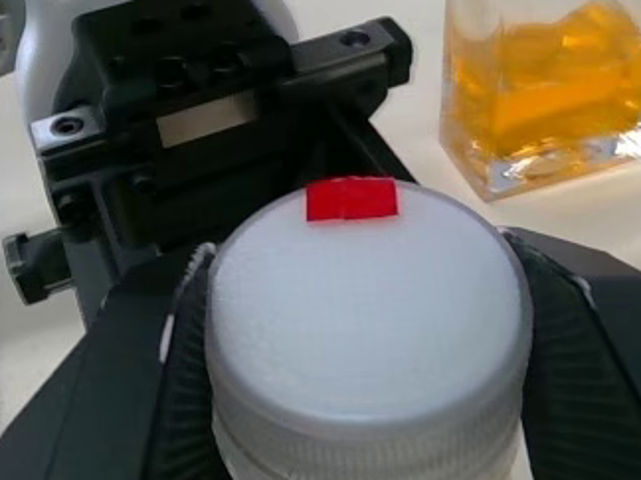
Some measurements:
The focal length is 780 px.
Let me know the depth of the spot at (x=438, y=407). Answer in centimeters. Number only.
7.7
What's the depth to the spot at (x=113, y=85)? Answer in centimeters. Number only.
13.3
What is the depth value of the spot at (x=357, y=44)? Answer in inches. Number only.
6.0
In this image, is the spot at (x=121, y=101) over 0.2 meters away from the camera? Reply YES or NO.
NO
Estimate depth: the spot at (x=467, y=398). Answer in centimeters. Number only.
7.8
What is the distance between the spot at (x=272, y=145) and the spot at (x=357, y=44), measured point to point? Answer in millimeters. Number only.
26
